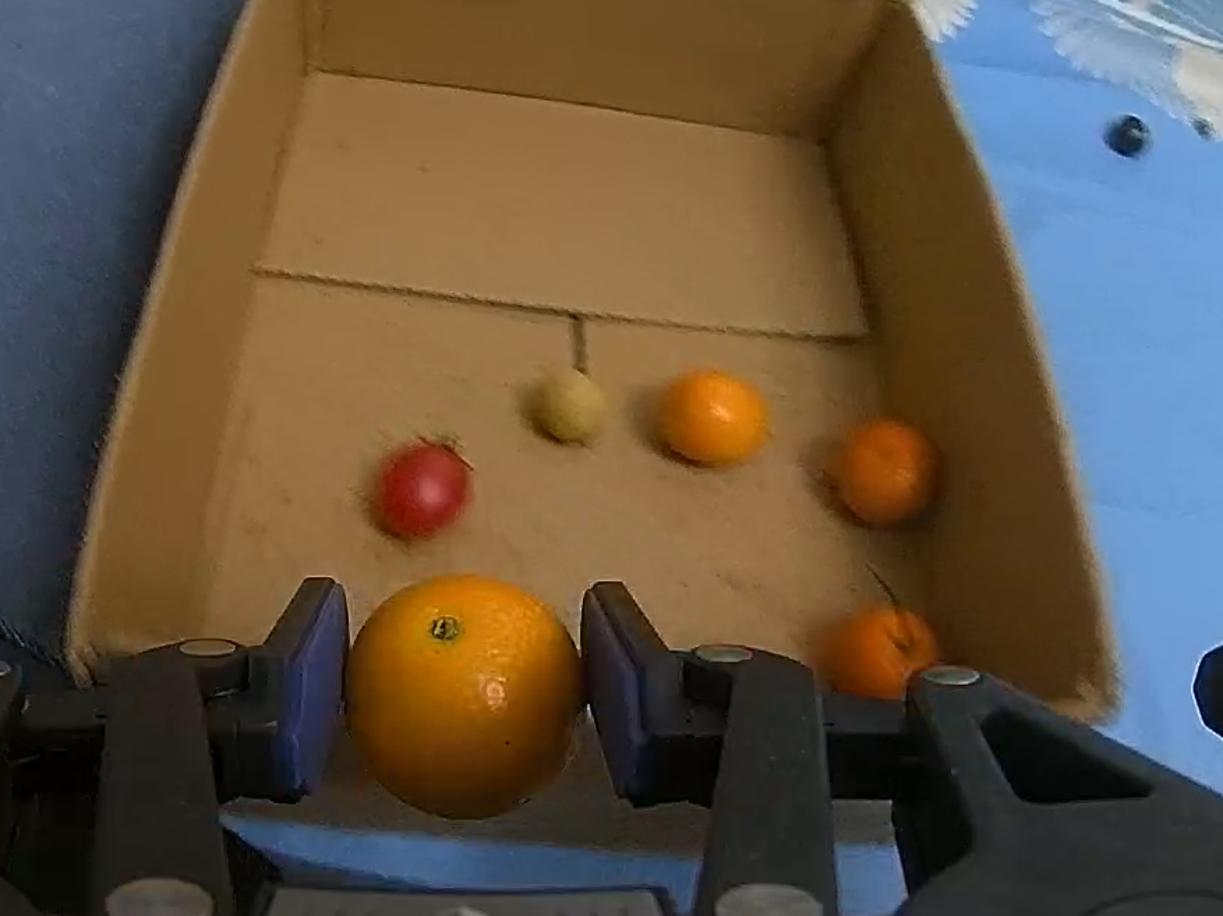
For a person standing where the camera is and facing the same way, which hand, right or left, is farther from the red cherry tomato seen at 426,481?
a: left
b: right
b: right
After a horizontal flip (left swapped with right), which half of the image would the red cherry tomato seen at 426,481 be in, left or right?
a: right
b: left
a: right
